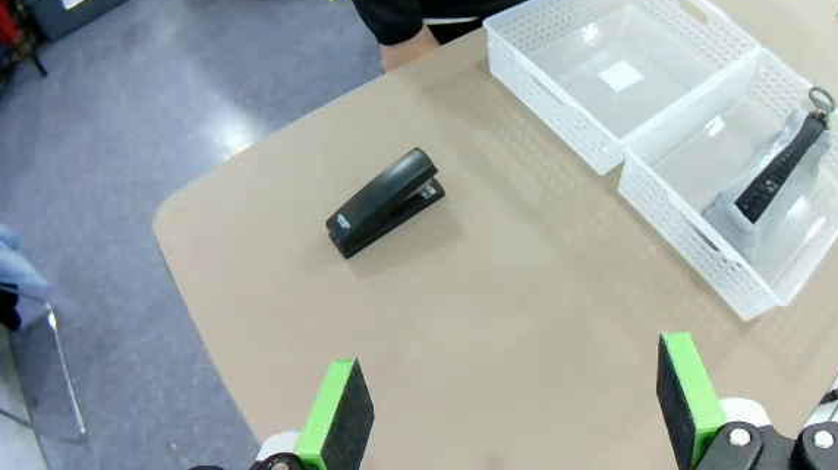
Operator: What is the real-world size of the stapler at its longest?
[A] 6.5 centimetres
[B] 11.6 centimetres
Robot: B
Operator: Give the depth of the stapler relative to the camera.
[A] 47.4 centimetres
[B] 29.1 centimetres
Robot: A
